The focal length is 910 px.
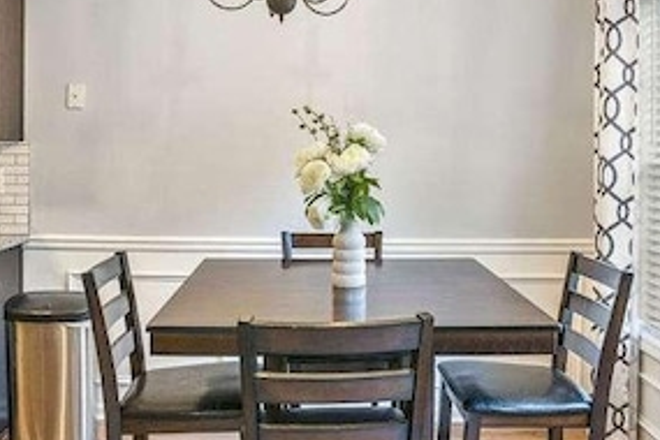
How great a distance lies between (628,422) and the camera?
151 inches

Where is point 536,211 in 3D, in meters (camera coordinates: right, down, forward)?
(0.98, -0.04, 4.35)

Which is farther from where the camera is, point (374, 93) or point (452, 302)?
point (374, 93)

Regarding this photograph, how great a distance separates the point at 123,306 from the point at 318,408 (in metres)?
0.72

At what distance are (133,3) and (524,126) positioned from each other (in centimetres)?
195

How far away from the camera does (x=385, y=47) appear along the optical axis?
428 cm

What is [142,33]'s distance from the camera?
428cm

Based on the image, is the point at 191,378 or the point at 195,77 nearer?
the point at 191,378

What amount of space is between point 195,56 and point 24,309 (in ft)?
4.49

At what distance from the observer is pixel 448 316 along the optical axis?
2.55 meters

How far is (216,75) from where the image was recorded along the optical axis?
430cm

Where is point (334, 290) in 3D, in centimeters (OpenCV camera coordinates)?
(2, 22, 295)

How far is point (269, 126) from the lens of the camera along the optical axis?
432cm

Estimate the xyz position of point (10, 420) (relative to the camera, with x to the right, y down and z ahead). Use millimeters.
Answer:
(-1352, 837, 3994)

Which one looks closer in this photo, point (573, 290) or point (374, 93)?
point (573, 290)

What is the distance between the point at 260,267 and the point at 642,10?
191cm

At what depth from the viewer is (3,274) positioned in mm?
4152

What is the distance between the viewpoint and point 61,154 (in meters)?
4.34

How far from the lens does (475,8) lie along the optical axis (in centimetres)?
425

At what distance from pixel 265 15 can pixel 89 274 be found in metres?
2.03

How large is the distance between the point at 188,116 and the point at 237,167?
0.34 m
